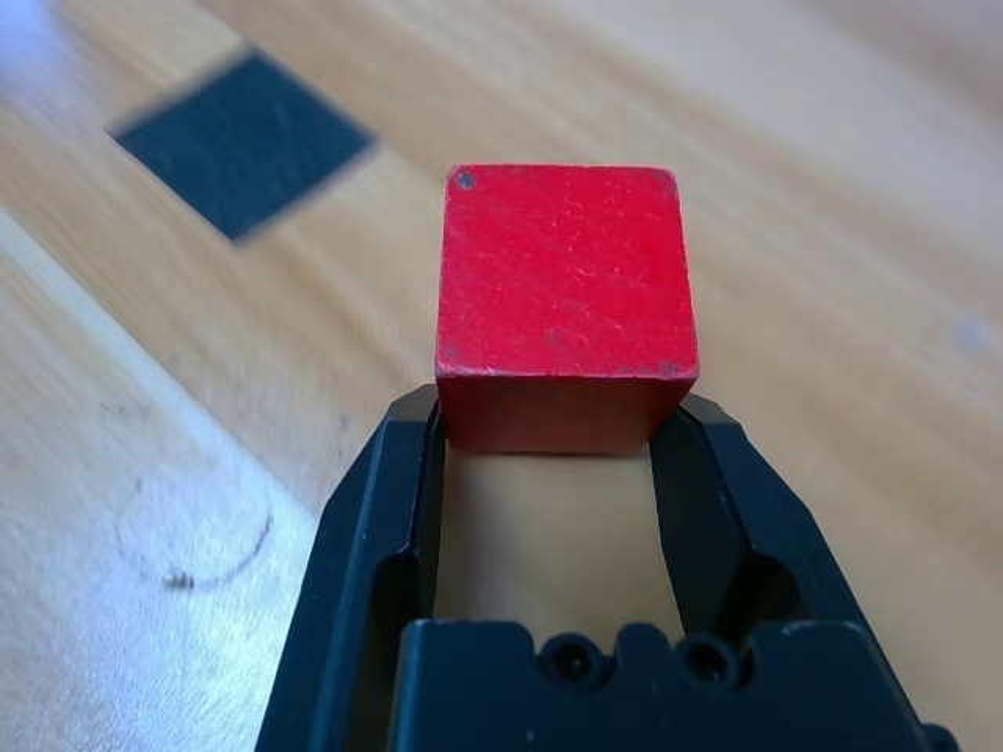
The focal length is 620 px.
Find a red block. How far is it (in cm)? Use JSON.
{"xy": [566, 348], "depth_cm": 9.5}
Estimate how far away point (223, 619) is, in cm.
11.8
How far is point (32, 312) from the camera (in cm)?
14.6
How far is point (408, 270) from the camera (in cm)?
15.7
